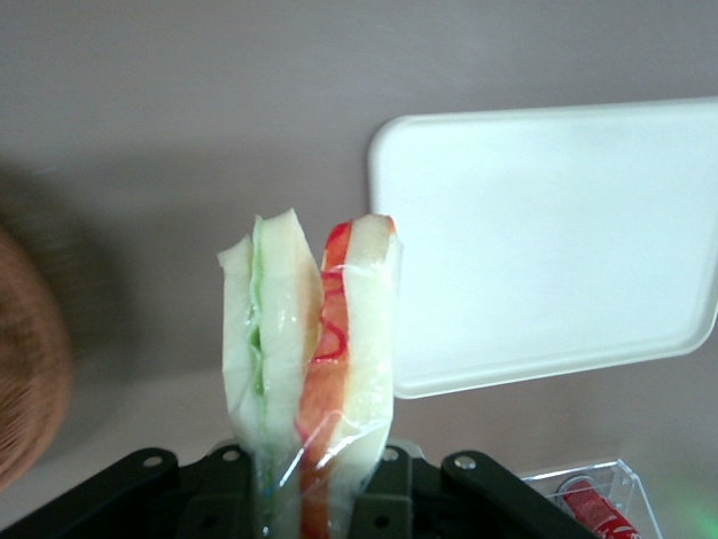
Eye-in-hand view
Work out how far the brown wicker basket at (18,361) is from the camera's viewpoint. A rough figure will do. about 303mm
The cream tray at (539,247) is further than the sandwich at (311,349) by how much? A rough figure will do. about 310mm
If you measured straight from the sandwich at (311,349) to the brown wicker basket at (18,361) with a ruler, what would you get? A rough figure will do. about 295mm
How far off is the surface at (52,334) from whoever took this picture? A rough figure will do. about 306mm
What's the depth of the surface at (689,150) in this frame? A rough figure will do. about 417mm
